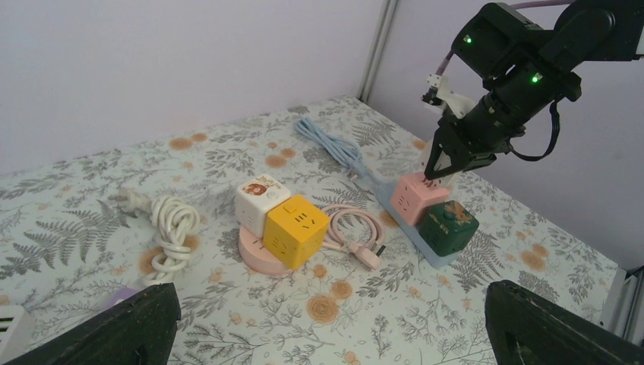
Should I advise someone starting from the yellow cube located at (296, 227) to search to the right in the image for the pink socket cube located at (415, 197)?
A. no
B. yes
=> B
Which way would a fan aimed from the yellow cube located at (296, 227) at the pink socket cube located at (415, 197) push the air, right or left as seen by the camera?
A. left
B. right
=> B
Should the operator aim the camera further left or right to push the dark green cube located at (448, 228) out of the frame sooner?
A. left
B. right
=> A
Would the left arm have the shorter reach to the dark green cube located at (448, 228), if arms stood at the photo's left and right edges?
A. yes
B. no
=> B
